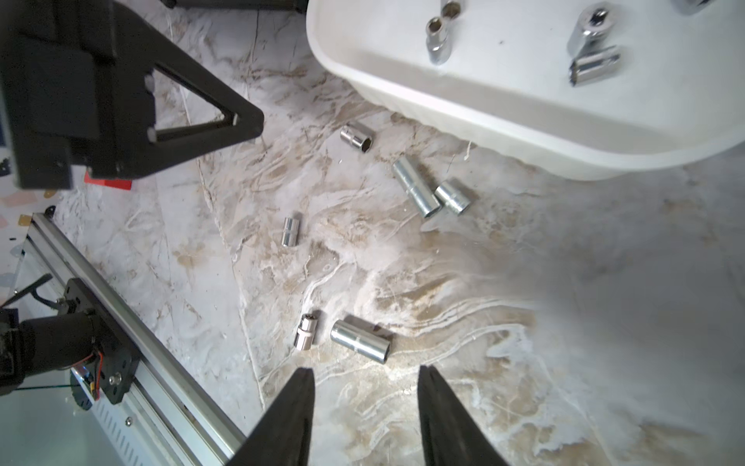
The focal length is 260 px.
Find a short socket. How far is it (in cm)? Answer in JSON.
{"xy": [596, 21], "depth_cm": 16.0}
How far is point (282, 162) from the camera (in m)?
0.270
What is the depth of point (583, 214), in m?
0.168
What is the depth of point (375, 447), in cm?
20.7
